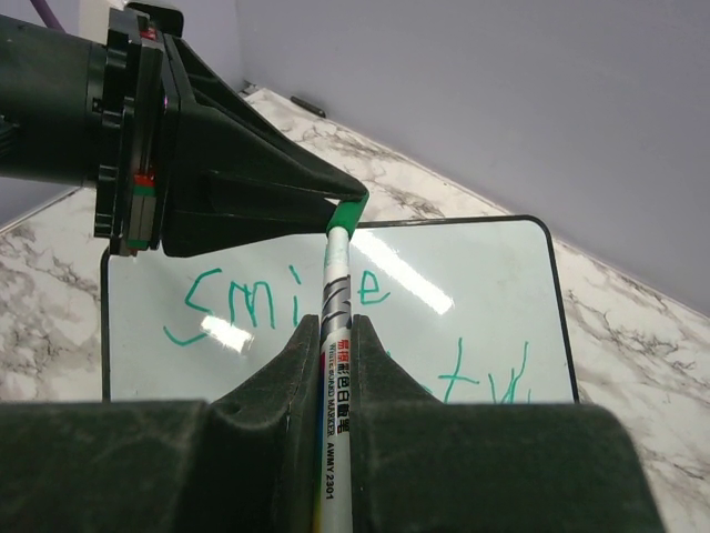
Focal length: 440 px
Where along the depth axis is pixel (468, 340), counting from the camera? -> Roughly 40.7 cm.
Using depth, how far is pixel (53, 239) from pixel (27, 56)? -> Roughly 51.2 cm.
Is pixel (27, 56) more remote from the camera than pixel (653, 273)? (yes/no) -> No.
More than 31 cm between the camera and pixel (139, 147)? (yes/no) -> No.
How much distance lies between pixel (139, 147) and pixel (653, 273), point to point? -> Roughly 68.4 cm.
